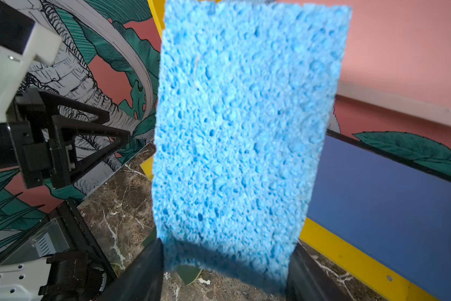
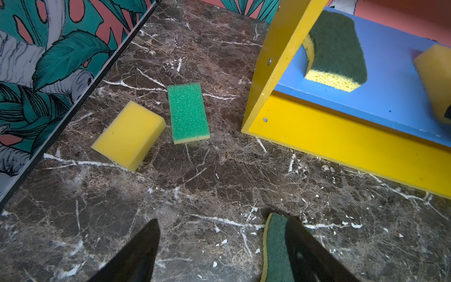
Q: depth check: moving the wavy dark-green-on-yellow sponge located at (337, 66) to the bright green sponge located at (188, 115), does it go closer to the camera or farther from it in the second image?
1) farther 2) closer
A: 1)
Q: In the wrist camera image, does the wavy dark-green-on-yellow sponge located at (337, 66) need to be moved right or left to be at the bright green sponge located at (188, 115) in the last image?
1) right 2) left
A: 2)
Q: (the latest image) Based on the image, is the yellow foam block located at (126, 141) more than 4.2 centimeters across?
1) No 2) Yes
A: 2)
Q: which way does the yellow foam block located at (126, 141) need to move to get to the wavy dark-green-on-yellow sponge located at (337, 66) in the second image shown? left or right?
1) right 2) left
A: 1)
